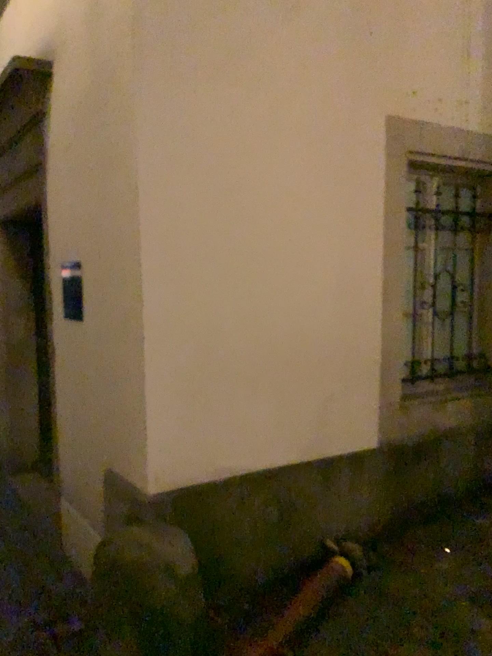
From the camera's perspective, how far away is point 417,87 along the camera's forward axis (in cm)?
261

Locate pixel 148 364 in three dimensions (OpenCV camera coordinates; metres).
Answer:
(-0.36, 0.16, 2.06)

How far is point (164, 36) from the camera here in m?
1.99

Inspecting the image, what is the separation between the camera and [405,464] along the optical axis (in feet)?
9.00

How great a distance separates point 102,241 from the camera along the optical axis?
2359mm

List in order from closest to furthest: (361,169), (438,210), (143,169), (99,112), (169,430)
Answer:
(143,169) → (169,430) → (99,112) → (361,169) → (438,210)

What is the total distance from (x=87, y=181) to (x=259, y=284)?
2.98 feet

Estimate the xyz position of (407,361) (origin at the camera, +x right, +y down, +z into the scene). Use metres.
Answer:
(0.90, 0.22, 3.06)

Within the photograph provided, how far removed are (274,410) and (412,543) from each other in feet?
3.24

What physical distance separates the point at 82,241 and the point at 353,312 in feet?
4.26

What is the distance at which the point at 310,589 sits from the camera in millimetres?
2111

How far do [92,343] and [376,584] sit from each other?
1.63 m

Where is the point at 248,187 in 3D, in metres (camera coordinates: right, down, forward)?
(0.01, -0.53, 2.20)

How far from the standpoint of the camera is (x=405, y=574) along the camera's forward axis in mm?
2395

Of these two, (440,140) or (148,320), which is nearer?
(148,320)

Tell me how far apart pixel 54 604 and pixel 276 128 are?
2298 mm

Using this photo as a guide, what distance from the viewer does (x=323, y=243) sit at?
241cm

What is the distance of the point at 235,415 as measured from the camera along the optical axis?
7.44 feet

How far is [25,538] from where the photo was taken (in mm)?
3195

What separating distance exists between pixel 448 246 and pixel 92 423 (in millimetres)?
2133

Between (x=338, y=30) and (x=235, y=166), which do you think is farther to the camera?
(x=338, y=30)

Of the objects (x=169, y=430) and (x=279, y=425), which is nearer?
(x=169, y=430)

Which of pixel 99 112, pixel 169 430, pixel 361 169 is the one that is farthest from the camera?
pixel 361 169
